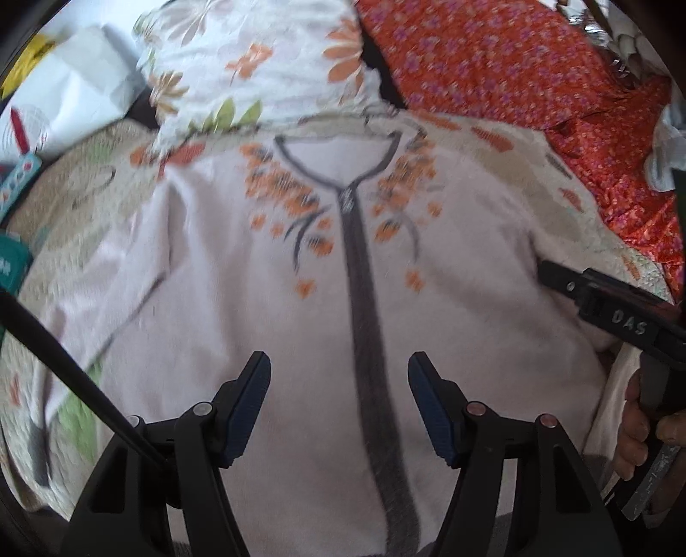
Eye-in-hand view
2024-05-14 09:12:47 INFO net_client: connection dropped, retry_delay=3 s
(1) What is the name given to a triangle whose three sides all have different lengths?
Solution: A triangle whose three sides all differ in length is called a scalene triangle.
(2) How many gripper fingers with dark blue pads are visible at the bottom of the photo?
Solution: Two fingers
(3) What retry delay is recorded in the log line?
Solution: 3 seconds
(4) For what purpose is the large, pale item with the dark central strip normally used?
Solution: It is normally worn as clothing to cover the body and keep it warm.
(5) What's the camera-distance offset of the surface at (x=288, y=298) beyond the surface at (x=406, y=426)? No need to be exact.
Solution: 2 inches
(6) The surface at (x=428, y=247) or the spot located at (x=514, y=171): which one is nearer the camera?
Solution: the surface at (x=428, y=247)
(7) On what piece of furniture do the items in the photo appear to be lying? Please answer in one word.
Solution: Bed
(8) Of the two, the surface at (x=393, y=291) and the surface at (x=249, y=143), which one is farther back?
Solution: the surface at (x=249, y=143)
